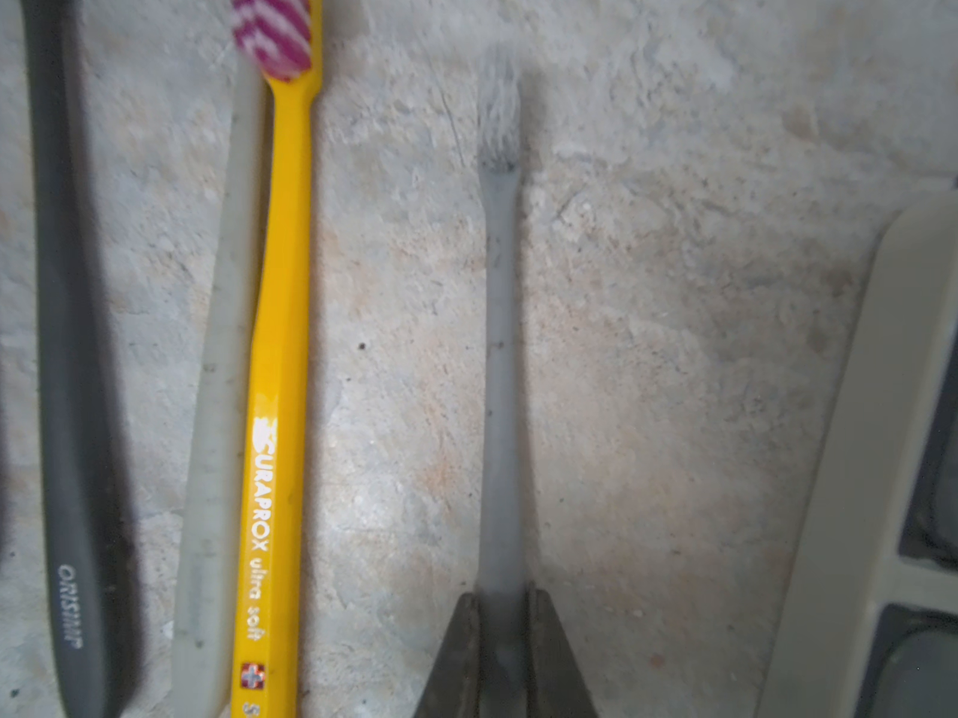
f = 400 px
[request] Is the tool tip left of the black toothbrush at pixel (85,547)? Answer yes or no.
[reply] No.
